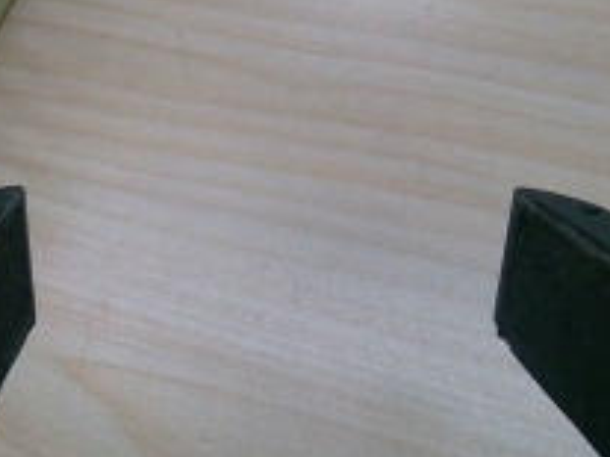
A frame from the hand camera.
Looking at point [42, 231] and point [414, 25], the camera sits closer to point [42, 231].
Looking at point [325, 7] and point [142, 355], the camera sits closer to point [142, 355].
Looking at point [302, 113] and point [555, 381], the camera sits closer to point [555, 381].
